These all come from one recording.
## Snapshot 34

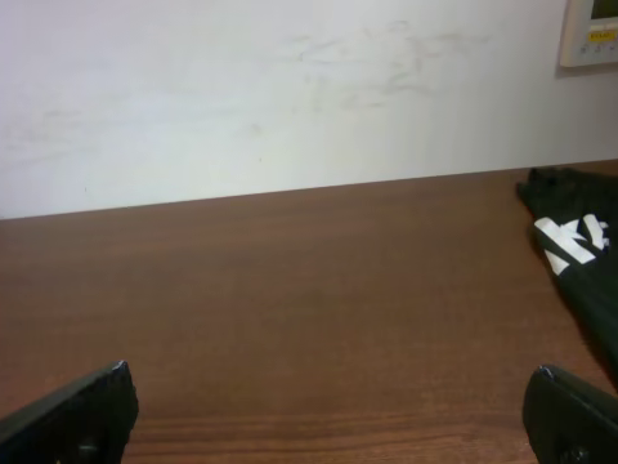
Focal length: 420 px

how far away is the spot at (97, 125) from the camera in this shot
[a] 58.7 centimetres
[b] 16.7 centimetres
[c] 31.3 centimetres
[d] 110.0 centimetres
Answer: a
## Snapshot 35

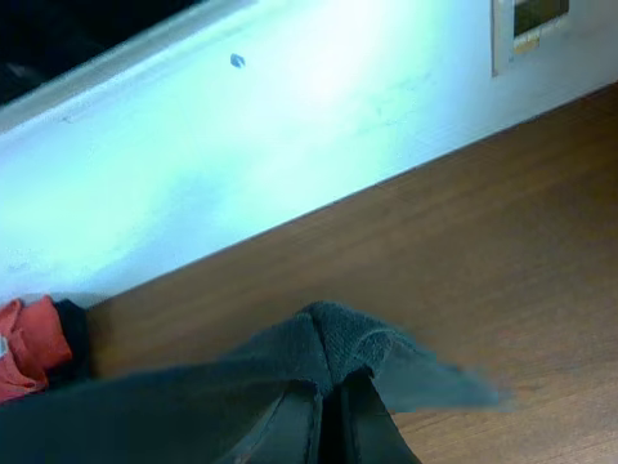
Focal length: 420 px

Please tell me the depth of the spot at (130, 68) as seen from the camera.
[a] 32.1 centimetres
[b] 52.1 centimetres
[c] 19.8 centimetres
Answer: b
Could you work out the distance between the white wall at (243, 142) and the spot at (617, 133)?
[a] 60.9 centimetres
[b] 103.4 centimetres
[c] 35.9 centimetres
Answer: a
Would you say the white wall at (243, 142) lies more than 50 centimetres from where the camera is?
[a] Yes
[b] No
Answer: a
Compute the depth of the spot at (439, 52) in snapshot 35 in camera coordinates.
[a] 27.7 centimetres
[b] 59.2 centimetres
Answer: b
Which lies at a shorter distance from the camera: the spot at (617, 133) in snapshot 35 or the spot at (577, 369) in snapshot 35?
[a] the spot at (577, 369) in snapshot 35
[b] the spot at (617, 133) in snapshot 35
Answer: a
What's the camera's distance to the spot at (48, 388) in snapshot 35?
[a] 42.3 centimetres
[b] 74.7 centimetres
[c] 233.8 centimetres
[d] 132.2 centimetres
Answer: b
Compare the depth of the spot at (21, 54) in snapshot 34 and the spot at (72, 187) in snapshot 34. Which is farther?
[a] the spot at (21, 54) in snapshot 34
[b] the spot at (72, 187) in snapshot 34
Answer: b
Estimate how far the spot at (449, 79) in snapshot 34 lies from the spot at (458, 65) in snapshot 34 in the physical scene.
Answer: 2.1 centimetres
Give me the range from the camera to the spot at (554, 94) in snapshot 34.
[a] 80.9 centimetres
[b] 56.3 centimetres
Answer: b
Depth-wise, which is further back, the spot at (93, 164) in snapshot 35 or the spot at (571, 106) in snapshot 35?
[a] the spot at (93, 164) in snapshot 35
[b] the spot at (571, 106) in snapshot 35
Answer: b
